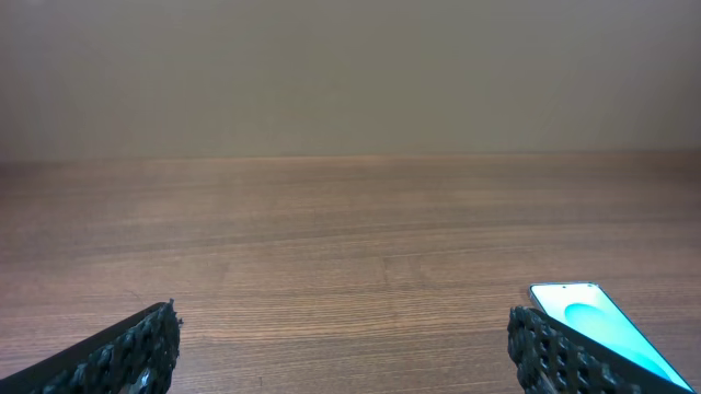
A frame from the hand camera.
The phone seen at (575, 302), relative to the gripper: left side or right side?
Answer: It's right for the phone seen at (575, 302).
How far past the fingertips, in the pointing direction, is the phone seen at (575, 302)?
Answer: The phone seen at (575, 302) is 17.7 cm ahead.
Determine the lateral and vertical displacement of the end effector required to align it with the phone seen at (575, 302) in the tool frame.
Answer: Move 20.6 cm to the right and 15.6 cm down.
